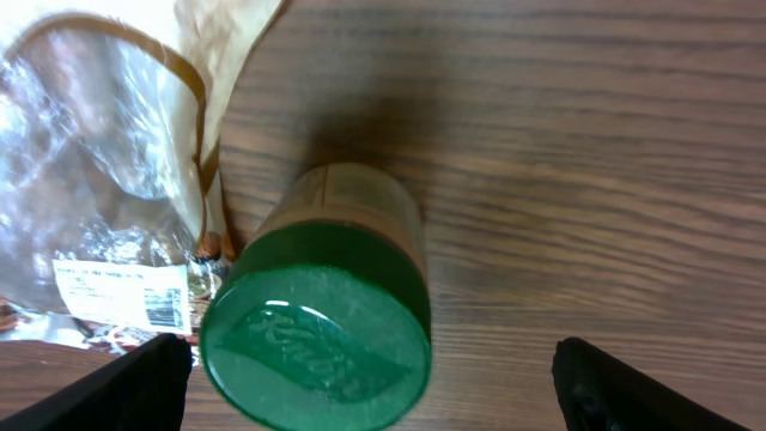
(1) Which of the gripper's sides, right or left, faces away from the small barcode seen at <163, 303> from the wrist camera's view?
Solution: right
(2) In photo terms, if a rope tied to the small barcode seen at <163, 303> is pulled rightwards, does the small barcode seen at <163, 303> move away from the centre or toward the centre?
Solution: toward the centre
